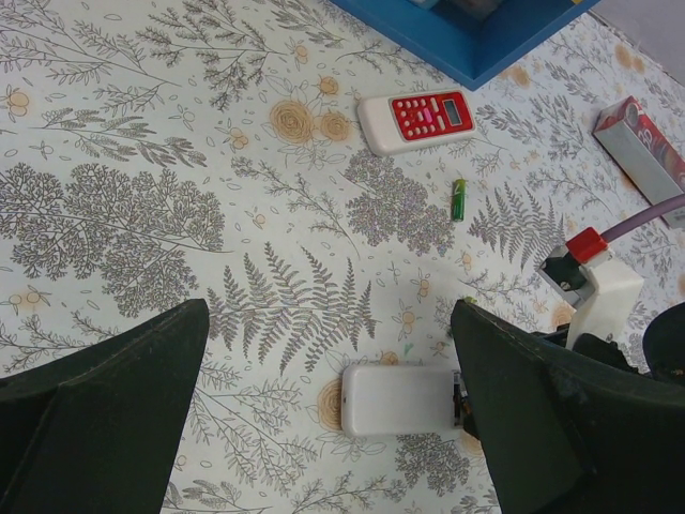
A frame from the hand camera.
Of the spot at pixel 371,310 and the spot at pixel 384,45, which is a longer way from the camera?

The spot at pixel 384,45 is farther.

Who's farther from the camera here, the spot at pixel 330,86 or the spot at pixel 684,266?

The spot at pixel 684,266 is the farther one.

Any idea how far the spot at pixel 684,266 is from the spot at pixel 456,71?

46.0 centimeters or so.

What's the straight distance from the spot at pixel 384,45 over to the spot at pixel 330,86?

I'd say 8.7 centimeters.

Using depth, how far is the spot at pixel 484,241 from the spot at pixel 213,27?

Roughly 31.9 centimeters in a straight line.

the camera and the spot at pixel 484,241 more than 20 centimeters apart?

yep

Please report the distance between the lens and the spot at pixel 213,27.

The camera is 33.9 centimeters from the spot at pixel 213,27.

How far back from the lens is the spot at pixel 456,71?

About 44.2 centimeters.

